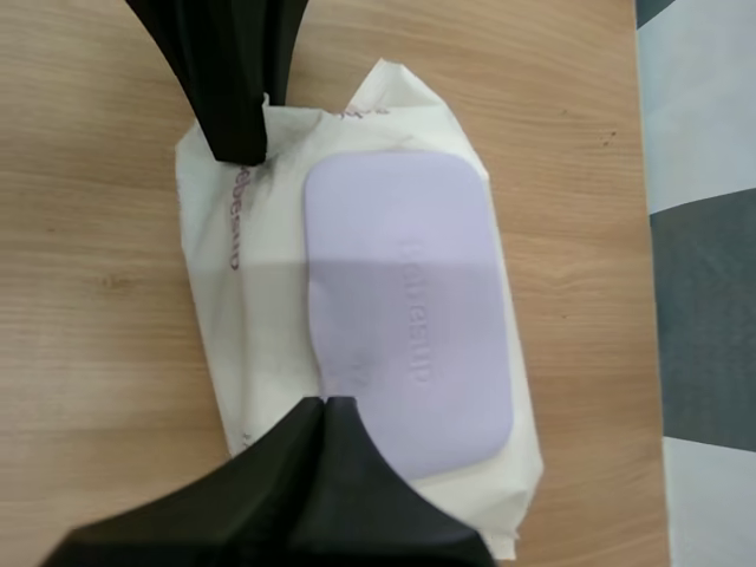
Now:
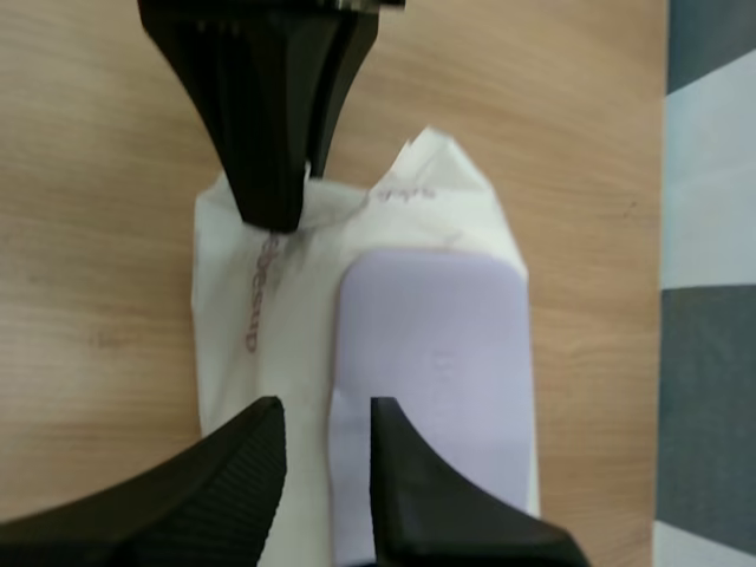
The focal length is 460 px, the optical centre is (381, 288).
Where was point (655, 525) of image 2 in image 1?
[664, 440]
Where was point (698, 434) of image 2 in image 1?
[698, 346]
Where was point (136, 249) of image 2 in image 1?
[135, 198]
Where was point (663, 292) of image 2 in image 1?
[652, 216]
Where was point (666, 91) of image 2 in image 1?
[638, 23]
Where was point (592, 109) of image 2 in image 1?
[561, 44]
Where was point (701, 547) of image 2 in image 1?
[709, 454]
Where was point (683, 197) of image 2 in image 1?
[663, 121]
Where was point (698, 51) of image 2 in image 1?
out of view
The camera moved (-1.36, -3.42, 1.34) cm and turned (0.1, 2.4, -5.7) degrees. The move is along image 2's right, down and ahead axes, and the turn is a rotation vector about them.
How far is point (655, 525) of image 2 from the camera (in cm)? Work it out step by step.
Match in image 1: (664, 440)
Lens distortion: small
With the camera's turn undone = (664, 440) rotated by (-0.1, -2.4, 5.7) degrees = (622, 463)
Shift in y = 463 - 525 = -62 px
Pixels from centre = 463 - 288 = 175 px
Depth = (focal length × move down - pixels from centre × move ahead) / shift = (460 × (-3.42) - 175 × 1.34) / (-62) = (-1573.2 - 234.5) / (-62) = -1807.7 / (-62) = 29.2 cm
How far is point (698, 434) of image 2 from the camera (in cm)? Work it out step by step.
Match in image 1: (698, 346)
Lens distortion: small
With the camera's turn undone = (698, 346) rotated by (-0.1, -2.4, 5.7) degrees = (663, 375)
Shift in y = 375 - 434 = -59 px
Pixels from centre = 375 - 288 = 87 px
Depth = (focal length × move down - pixels from centre × move ahead) / shift = (460 × (-3.42) - 87 × 1.34) / (-59) = (-1573.2 - 116.58) / (-59) = -1689.78 / (-59) = 28.6 cm
